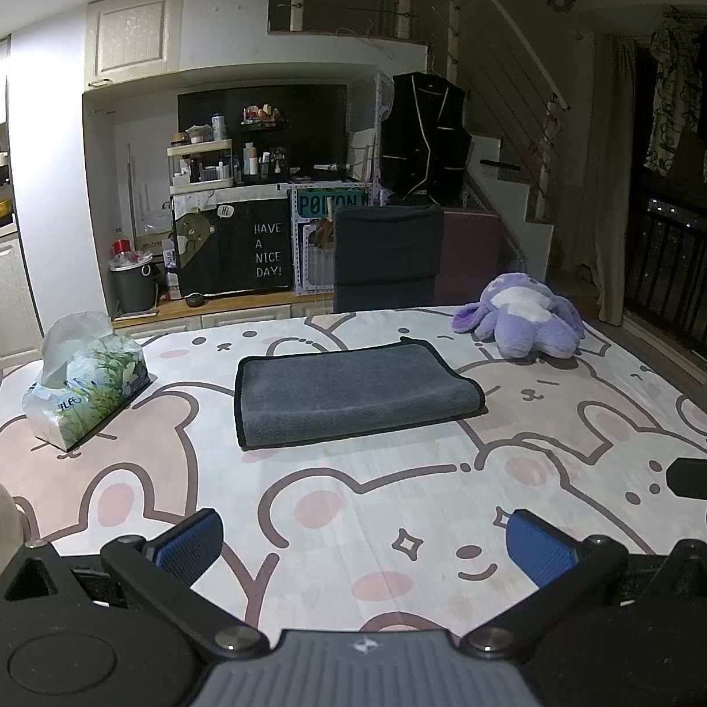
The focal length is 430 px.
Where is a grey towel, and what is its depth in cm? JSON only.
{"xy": [300, 399], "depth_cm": 52.7}
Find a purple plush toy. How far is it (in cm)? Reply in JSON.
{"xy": [517, 310], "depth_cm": 66.1}
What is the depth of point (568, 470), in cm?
44.9
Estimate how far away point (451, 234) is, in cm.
193.5
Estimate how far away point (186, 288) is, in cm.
208.9
